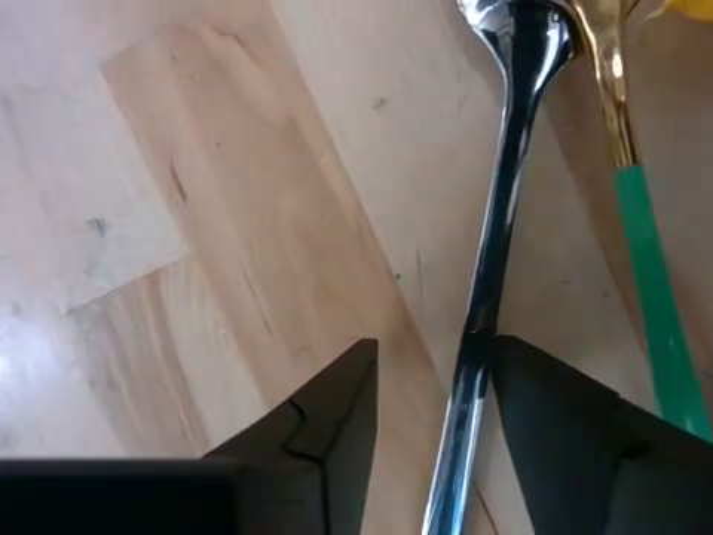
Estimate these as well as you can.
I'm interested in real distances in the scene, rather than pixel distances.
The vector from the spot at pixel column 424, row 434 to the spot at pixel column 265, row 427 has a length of 0.05 metres.
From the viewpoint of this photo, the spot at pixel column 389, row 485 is 0.11 metres away.
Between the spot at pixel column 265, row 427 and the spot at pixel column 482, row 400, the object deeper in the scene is the spot at pixel column 482, row 400.
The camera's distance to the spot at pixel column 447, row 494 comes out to 0.11 metres.
